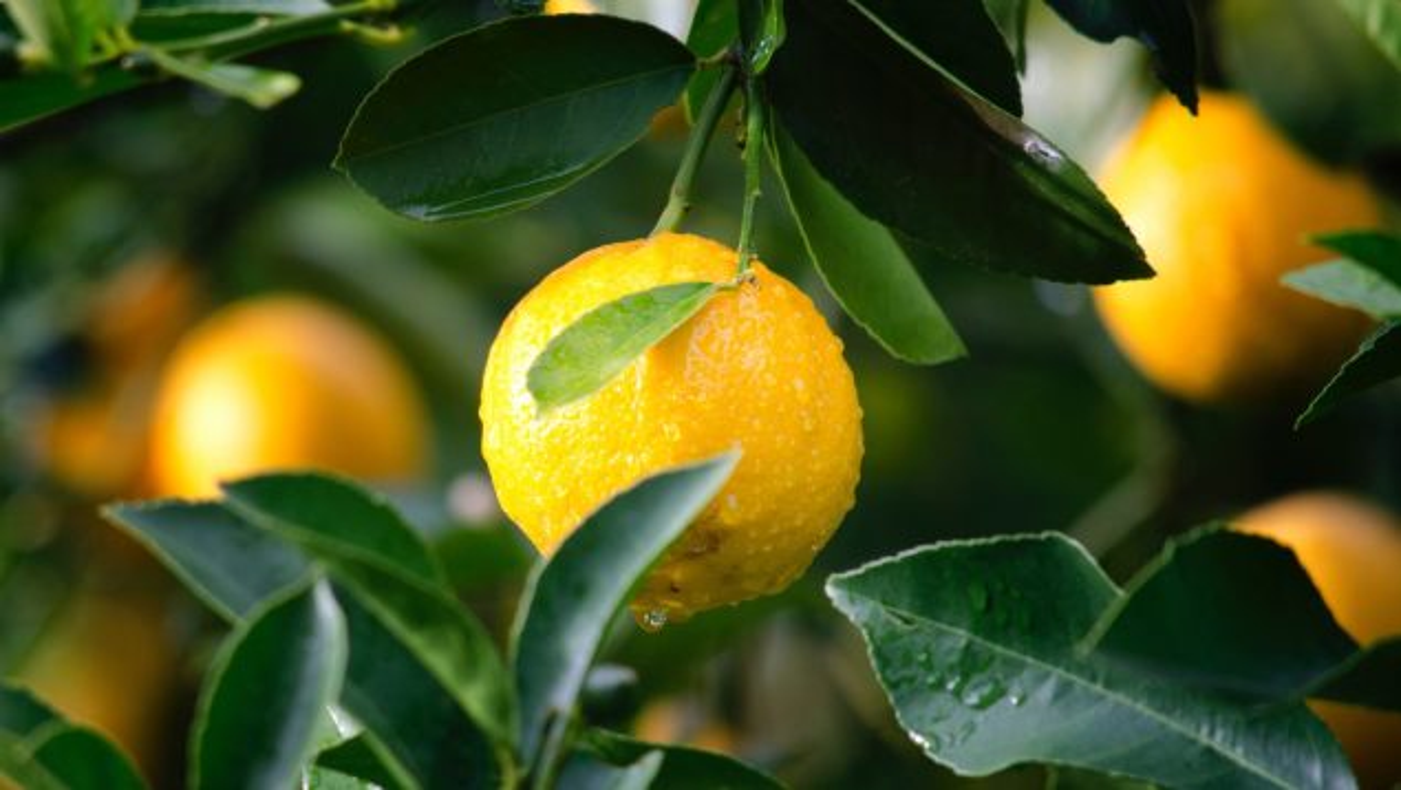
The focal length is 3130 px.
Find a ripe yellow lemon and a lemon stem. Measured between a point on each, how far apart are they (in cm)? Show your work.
Ripe yellow lemon: at (685, 420), depth ≈ 54.1 cm
Lemon stem: at (751, 171), depth ≈ 55.0 cm
Gap in the image plane ≈ 4.5 cm
Depth gap = 55.0 - 54.1 = 0.9 cm
Total distance = √(gap in the image plane² + depth gap²) = √(4.5² + 0.9²) = 4.6 cm
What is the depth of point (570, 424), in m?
0.546
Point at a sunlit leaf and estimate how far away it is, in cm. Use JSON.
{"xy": [610, 340], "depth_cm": 52.9}
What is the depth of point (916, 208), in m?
0.554
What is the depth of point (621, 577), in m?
0.505
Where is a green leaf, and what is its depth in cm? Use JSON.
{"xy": [508, 113], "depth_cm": 55.9}
